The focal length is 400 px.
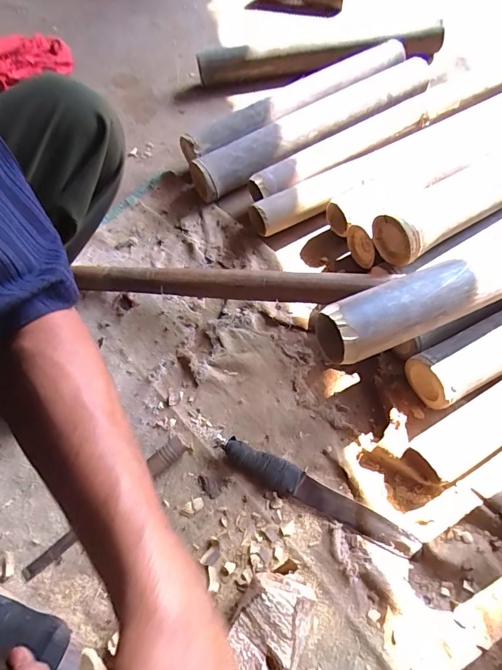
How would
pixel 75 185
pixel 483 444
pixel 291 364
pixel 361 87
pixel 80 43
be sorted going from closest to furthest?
pixel 75 185 → pixel 483 444 → pixel 291 364 → pixel 361 87 → pixel 80 43

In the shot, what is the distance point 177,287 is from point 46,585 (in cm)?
41.5

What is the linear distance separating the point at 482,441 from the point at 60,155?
564 millimetres

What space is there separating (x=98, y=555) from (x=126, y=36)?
127.2cm

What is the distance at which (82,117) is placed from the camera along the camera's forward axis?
0.358 meters

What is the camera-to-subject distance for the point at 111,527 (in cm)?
20.7

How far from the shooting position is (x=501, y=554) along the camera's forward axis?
46.2cm

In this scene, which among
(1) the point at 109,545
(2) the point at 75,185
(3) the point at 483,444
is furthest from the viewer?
(3) the point at 483,444

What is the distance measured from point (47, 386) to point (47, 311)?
6.1 cm

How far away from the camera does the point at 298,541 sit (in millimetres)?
482

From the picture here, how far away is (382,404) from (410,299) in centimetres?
18.0

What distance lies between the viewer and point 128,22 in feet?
3.566

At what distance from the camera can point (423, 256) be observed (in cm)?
57.8

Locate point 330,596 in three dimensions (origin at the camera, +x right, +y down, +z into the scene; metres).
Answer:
(0.090, 0.296, 0.455)

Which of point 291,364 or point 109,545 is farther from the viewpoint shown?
point 291,364

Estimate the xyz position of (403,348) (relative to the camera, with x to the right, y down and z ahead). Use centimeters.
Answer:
(21.1, 1.9, 55.8)

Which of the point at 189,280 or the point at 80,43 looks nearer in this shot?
the point at 189,280

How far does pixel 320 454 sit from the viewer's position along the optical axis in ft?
1.731

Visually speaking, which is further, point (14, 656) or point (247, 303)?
point (247, 303)

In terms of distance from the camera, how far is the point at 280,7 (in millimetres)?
1099

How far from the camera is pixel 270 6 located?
1118mm

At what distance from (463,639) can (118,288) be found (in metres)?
0.631

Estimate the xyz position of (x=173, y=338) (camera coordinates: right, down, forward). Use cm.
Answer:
(-12.1, 0.6, 62.6)
